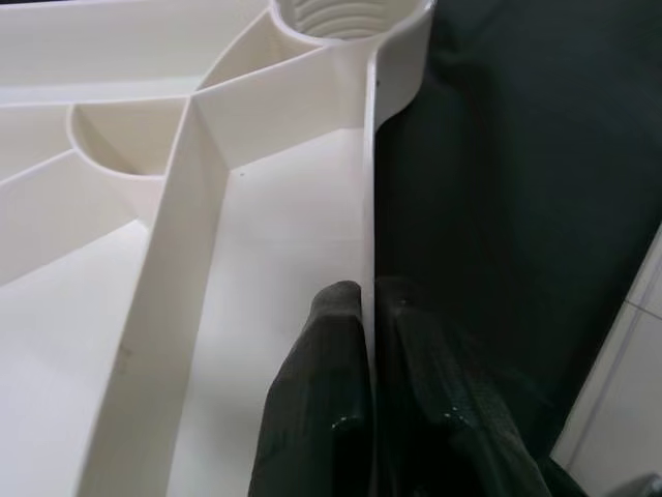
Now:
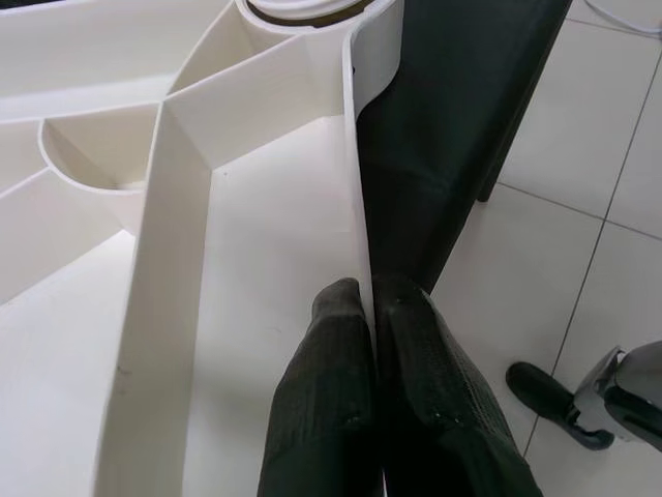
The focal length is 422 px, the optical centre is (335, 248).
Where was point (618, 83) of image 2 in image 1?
out of view
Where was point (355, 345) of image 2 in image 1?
on the gripper
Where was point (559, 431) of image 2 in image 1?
out of view
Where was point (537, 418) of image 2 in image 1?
out of view
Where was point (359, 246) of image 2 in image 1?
on the gripper
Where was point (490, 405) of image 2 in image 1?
on the gripper
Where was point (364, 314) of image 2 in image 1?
on the gripper
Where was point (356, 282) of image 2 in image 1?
on the gripper
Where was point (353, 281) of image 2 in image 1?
on the gripper
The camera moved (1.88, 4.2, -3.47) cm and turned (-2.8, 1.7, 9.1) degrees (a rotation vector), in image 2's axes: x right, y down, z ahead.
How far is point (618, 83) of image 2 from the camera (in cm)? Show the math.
In image 1: out of view, so can't triangulate
Estimated depth ≈ 88.5 cm
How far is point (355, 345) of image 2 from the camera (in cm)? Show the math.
In image 1: it moves with the camera, so can't triangulate
Estimated depth ≈ 6.7 cm
